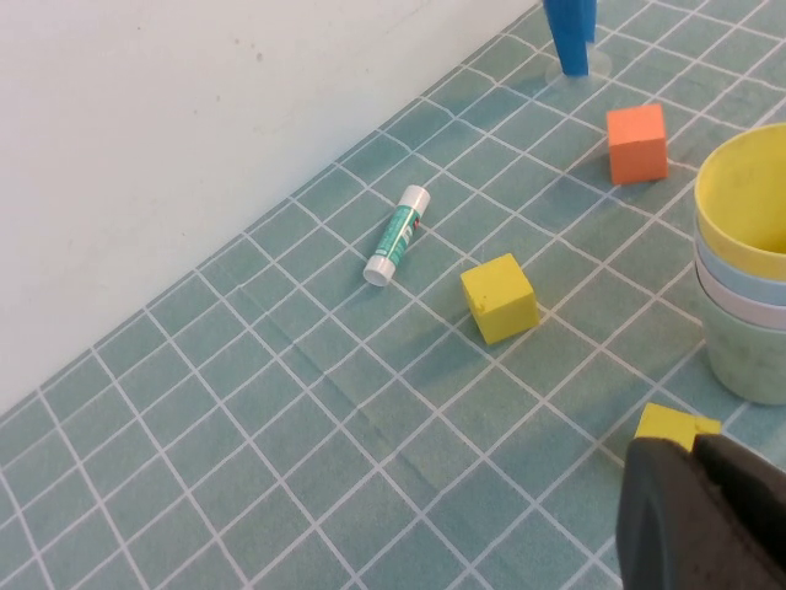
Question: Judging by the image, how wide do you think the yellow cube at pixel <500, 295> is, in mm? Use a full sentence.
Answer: The breadth of the yellow cube at pixel <500, 295> is about 37 millimetres.

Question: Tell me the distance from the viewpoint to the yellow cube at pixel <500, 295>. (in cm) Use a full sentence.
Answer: Seen from the camera, the yellow cube at pixel <500, 295> lies at a depth of 44.1 centimetres.

